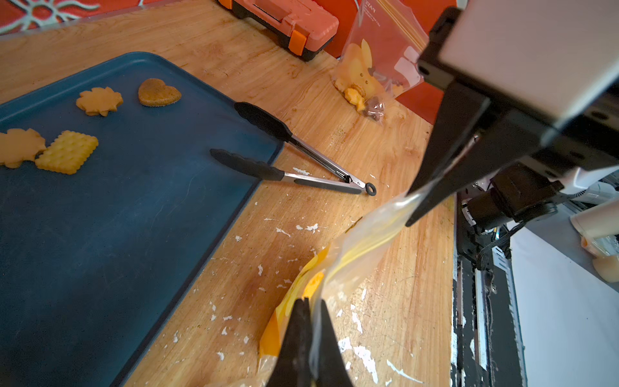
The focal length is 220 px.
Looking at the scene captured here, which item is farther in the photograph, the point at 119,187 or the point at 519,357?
the point at 519,357

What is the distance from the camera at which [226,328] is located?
8.52 inches

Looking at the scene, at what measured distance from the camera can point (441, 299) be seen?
1.056ft

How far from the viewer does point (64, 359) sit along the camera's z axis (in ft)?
0.554

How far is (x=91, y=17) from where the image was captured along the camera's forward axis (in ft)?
1.203

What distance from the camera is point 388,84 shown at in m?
0.465

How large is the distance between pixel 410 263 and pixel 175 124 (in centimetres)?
39.6

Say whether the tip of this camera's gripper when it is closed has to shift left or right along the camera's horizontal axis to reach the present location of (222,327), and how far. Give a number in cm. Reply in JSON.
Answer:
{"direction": "left", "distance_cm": 9.1}

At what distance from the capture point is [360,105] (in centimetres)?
49.2

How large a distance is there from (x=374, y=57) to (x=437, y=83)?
1.213 ft

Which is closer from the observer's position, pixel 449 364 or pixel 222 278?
pixel 222 278

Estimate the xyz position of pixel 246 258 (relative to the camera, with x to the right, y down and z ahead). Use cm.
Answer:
(-7.9, 7.9, 25.5)

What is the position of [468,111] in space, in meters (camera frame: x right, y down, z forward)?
(0.076, -0.035, 0.107)

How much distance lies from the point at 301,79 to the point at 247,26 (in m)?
0.185

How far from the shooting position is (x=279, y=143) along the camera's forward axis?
1.169ft

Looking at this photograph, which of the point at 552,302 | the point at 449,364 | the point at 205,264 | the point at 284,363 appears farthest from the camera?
the point at 552,302

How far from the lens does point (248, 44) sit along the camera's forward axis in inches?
18.72

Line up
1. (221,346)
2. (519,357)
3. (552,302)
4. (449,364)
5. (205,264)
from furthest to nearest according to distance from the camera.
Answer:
1. (552,302)
2. (519,357)
3. (449,364)
4. (205,264)
5. (221,346)

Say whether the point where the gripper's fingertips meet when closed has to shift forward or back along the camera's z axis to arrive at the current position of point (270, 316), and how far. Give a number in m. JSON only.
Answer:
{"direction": "forward", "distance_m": 0.138}

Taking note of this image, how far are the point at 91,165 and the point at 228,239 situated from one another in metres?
0.170

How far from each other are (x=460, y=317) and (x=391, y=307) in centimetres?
12.1

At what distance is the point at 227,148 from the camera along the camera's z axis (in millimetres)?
316

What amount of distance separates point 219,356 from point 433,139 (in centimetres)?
24.8

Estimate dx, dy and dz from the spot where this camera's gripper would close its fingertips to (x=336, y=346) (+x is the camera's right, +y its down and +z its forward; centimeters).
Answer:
(0.7, -0.2, -2.5)

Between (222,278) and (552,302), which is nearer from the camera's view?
(222,278)

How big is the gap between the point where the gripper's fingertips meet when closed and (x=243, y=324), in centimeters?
16.7

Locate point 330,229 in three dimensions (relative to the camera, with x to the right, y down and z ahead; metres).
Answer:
(0.025, 0.058, 0.314)
